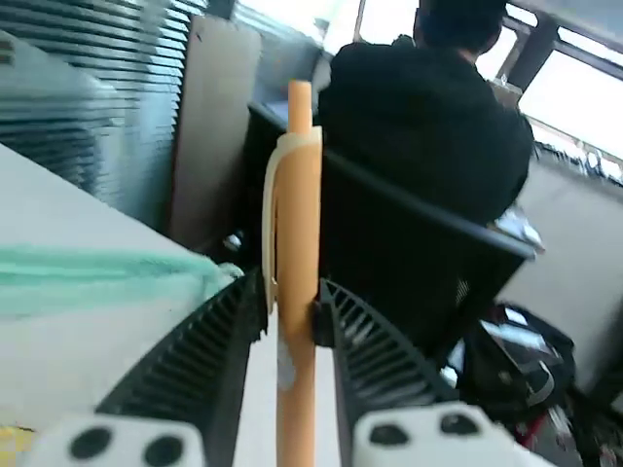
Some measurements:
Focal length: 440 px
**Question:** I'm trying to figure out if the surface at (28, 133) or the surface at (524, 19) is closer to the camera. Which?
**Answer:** surface at (28, 133)

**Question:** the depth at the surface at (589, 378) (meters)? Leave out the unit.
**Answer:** 2.007

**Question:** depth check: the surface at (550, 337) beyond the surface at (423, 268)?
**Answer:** yes

